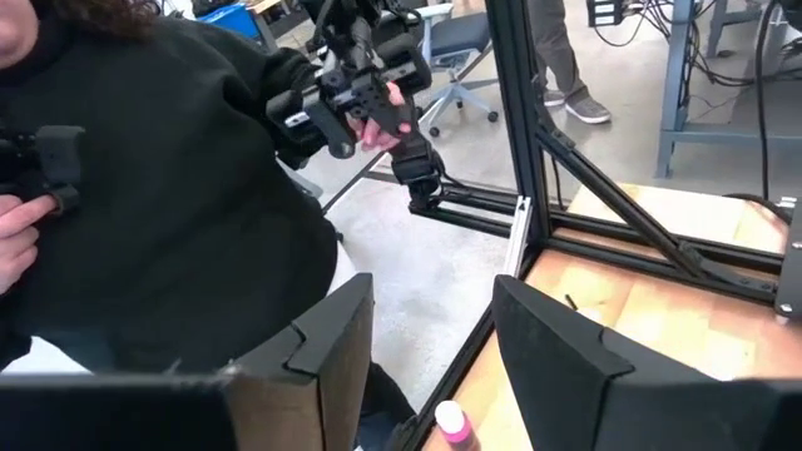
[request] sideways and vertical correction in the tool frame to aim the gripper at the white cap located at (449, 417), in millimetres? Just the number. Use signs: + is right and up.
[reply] [42, -288]
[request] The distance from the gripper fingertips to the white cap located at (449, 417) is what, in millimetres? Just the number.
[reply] 372
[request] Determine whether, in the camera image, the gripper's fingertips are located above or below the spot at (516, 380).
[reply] above
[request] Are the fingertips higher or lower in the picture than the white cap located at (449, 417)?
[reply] higher
